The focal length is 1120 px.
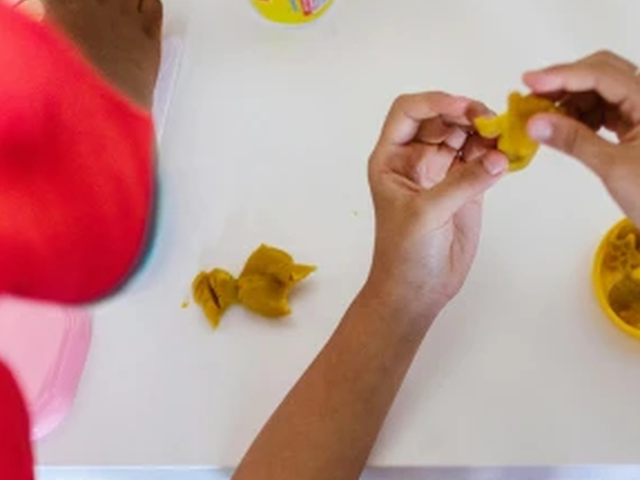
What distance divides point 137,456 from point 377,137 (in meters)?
0.24

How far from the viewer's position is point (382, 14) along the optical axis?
2.45 ft

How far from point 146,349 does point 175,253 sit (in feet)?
0.20

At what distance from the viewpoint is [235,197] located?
2.35ft

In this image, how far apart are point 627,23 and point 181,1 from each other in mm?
291

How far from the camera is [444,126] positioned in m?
0.65

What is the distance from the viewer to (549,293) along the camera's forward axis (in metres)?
0.66

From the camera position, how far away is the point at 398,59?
734 mm

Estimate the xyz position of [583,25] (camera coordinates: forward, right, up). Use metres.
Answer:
(0.71, 0.17, 0.14)

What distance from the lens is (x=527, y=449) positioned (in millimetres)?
620

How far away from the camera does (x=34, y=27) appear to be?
0.56 metres

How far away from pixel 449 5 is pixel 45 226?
319 millimetres

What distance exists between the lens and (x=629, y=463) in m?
0.61

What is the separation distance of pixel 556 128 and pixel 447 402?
171 millimetres

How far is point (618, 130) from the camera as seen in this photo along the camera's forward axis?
2.04ft

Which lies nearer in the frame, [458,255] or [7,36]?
[7,36]

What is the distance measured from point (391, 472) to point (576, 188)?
0.68 feet

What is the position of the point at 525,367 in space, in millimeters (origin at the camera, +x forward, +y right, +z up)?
(644, 119, -74)

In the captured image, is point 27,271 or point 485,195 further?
point 485,195

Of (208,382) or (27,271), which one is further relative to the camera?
(208,382)

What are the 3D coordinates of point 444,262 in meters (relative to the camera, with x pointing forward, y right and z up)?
(0.64, 0.07, -0.01)
